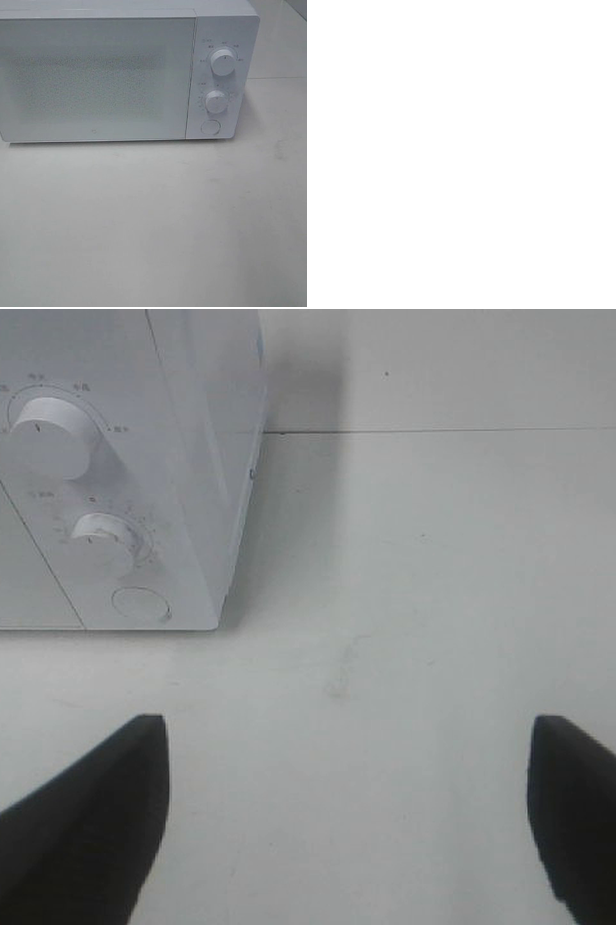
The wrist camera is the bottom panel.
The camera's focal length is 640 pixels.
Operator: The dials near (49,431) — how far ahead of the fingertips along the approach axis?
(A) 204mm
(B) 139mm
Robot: (A) 204mm
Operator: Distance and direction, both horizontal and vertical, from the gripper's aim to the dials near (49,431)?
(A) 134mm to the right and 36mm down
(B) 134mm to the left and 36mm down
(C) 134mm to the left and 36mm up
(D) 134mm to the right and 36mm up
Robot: (C) 134mm to the left and 36mm up
